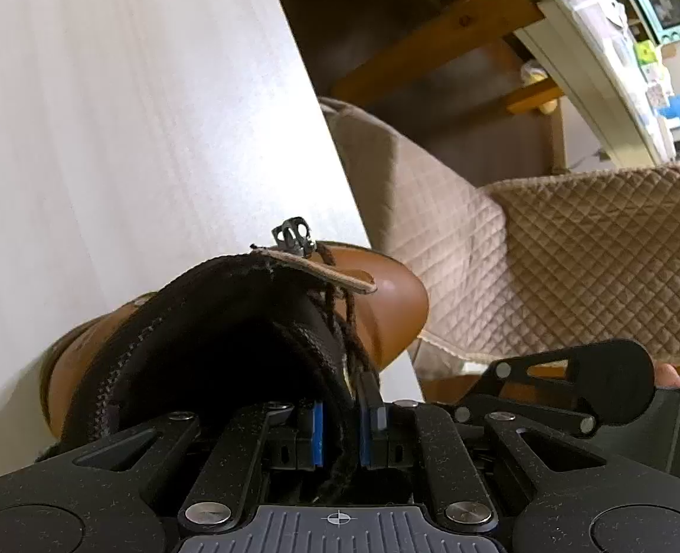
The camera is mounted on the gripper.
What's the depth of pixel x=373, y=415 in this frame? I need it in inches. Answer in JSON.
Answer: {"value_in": 4.5}
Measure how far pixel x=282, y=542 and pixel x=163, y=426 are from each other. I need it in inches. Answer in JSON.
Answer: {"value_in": 1.7}
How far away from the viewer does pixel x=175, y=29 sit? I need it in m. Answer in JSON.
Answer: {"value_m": 0.288}
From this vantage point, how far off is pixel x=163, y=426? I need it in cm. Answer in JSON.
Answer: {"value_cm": 8.7}
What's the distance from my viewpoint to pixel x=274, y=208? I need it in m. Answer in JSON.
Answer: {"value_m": 0.326}
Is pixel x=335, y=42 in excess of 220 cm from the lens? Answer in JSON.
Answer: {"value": false}
